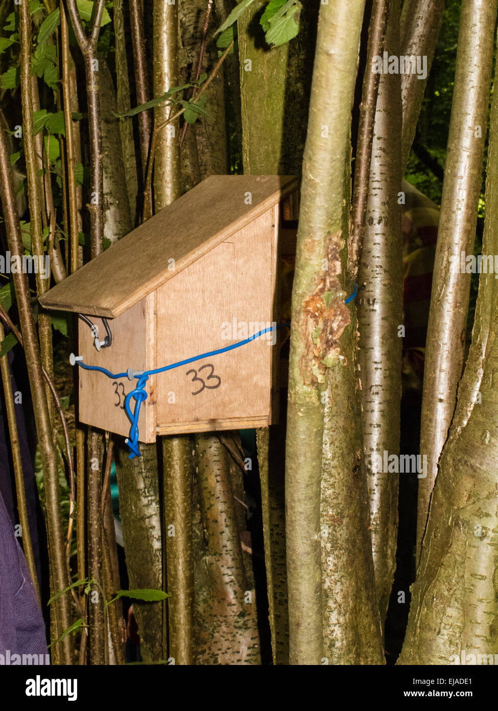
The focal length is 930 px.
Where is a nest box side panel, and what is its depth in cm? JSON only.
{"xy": [218, 325], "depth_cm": 82.7}
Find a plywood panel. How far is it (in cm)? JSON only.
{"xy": [167, 244], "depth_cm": 82.8}
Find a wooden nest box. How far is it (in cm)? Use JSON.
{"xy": [187, 310], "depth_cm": 81.1}
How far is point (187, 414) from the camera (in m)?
0.82
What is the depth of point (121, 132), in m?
1.22
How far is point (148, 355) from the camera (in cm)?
79.6
